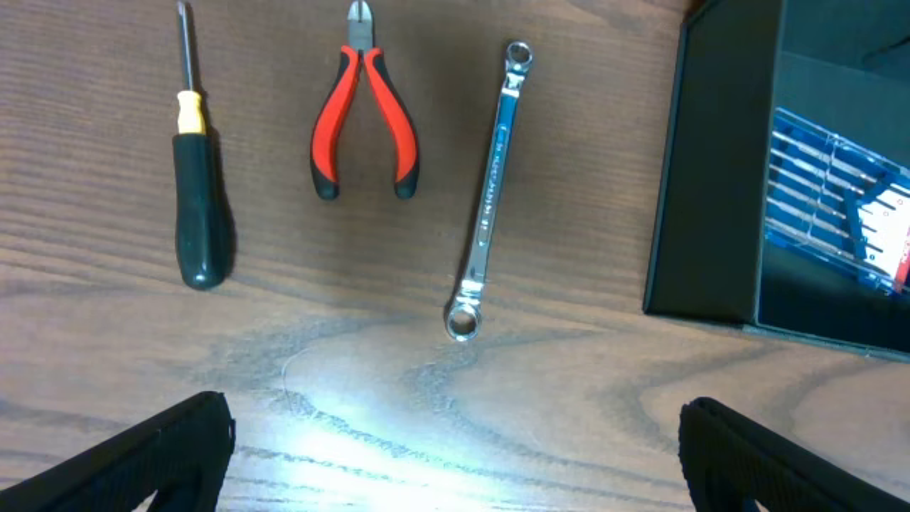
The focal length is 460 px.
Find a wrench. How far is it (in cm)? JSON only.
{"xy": [462, 310], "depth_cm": 24.5}
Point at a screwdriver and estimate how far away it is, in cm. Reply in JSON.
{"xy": [204, 218], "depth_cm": 21.8}
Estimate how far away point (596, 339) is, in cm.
25.8
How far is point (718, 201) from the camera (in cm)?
22.0
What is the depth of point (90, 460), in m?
0.064
